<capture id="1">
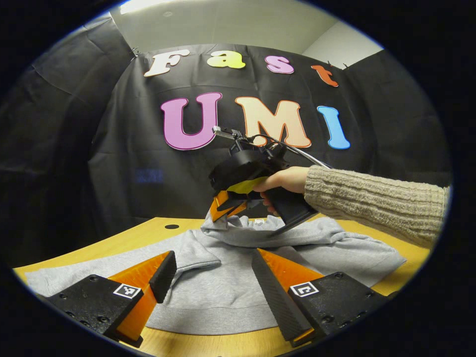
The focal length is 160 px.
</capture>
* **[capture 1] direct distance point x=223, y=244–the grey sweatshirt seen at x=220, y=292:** 18.3 centimeters
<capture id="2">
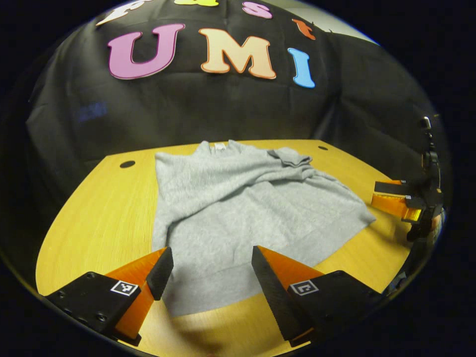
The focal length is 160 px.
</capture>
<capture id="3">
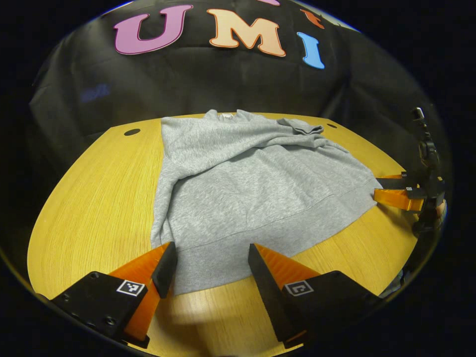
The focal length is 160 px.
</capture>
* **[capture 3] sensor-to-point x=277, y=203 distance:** 18.7 centimeters
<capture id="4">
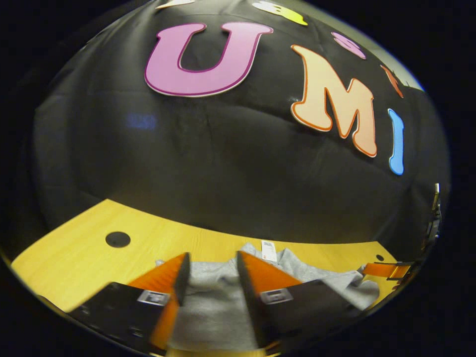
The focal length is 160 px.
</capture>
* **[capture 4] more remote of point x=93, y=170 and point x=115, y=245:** point x=93, y=170
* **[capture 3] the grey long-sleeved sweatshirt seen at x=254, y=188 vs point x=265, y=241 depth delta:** 6.1 centimeters
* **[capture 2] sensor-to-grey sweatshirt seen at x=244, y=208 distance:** 25.1 centimeters
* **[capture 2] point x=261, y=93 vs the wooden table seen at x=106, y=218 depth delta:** 37.4 centimeters
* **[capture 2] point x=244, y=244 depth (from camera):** 18.9 centimeters
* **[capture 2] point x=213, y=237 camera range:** 19.5 centimeters
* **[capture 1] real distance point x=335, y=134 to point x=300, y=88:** 33.3 centimeters
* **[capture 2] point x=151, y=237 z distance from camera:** 19.1 centimeters
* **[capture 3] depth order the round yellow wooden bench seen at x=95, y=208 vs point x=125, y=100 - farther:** point x=125, y=100
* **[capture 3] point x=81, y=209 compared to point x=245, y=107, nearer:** point x=81, y=209
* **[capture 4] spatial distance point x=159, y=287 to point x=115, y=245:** 24.4 centimeters
